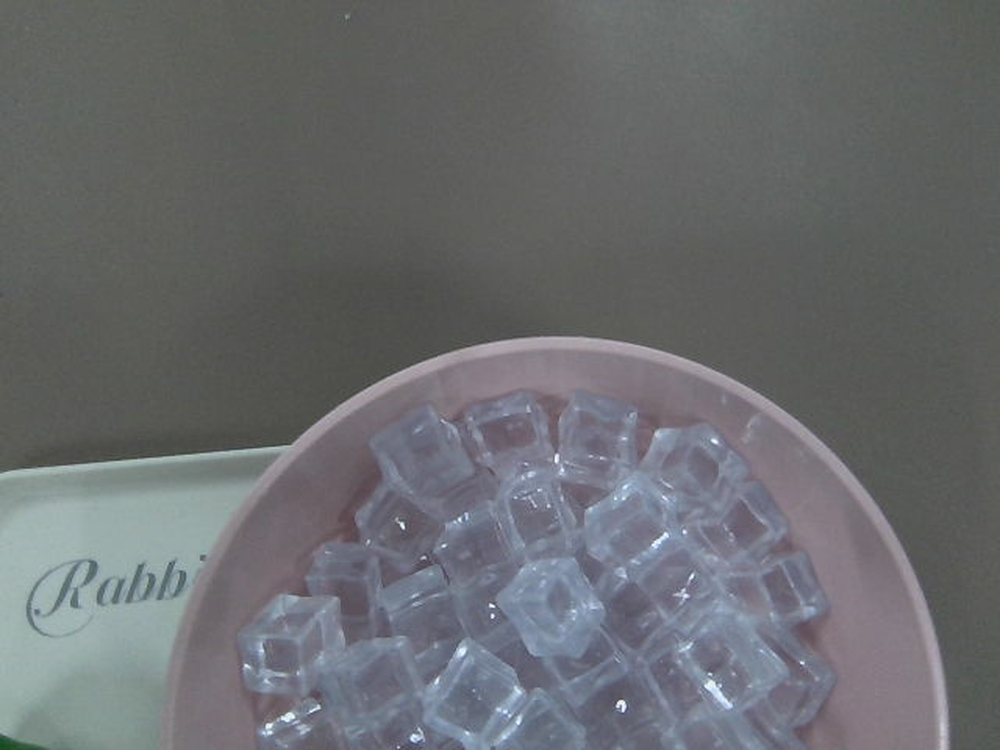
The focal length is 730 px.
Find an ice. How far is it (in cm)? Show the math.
Position in the image: (289, 641)
Endpoints: (237, 641), (342, 648)
Span in pixels = sqrt((342 - 237)**2 + (648 - 641)**2) = 105 px
Real span ~ 3.0 cm
Depth = focal length * real span / span in pixels = 730 * 3.0 / 105 = 20.9 cm
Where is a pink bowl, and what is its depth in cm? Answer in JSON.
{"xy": [886, 702], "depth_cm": 20.4}
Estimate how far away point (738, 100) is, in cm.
31.2
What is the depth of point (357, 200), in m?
0.297
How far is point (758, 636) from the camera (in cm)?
22.4
